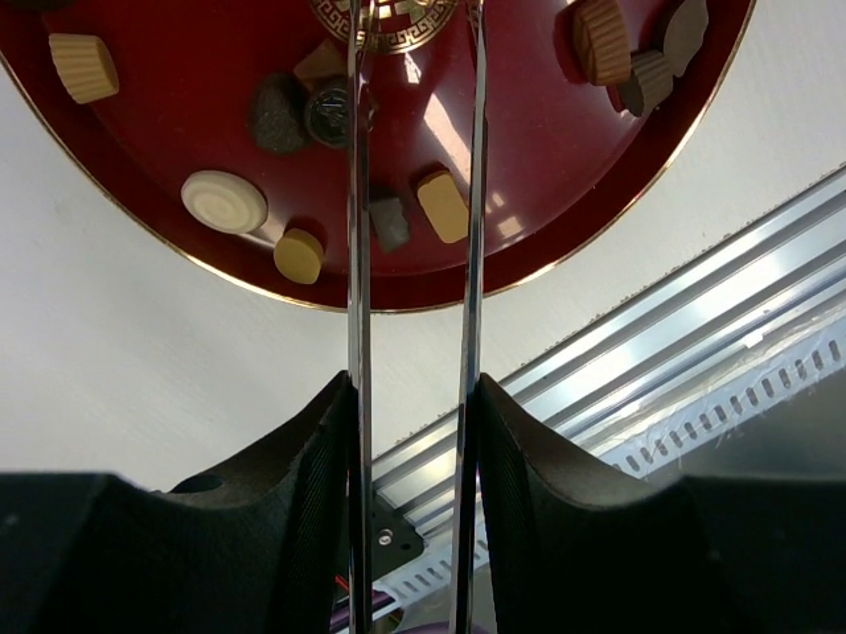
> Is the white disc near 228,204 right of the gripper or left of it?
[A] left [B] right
[A] left
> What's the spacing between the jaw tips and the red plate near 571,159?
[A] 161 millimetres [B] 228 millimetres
[A] 161 millimetres
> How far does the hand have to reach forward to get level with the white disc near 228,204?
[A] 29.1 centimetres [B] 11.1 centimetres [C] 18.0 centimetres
[B] 11.1 centimetres
